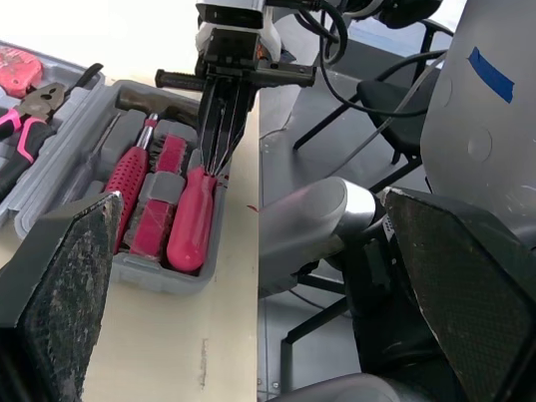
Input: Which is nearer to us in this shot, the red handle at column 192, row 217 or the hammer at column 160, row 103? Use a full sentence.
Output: Between the red handle at column 192, row 217 and the hammer at column 160, row 103, the one closer to the camera is the red handle.
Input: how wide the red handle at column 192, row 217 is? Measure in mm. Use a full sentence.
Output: The red handle at column 192, row 217 is roughly 23 mm across.
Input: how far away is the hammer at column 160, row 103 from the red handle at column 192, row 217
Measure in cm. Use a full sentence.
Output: The red handle at column 192, row 217 and the hammer at column 160, row 103 sit about 13.6 cm from each other.
